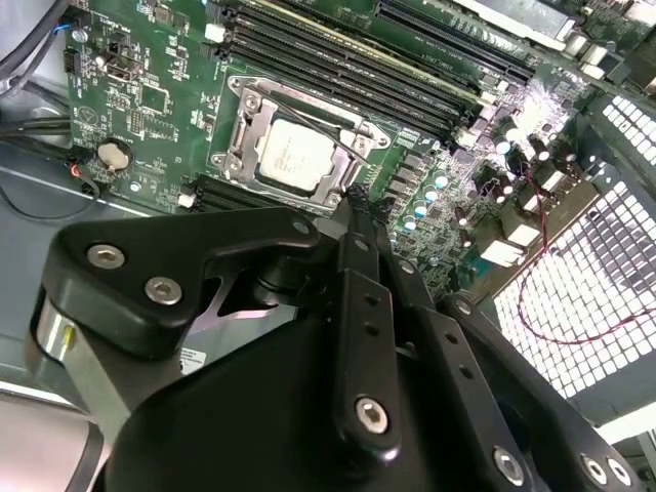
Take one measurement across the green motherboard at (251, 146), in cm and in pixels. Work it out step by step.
Actual size ~ 31.2 cm
Endpoints: (81, 146), (567, 146)
Size in the image = 567 - 81 = 486 px
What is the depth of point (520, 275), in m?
0.269
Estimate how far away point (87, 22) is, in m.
0.218
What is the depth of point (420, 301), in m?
0.111
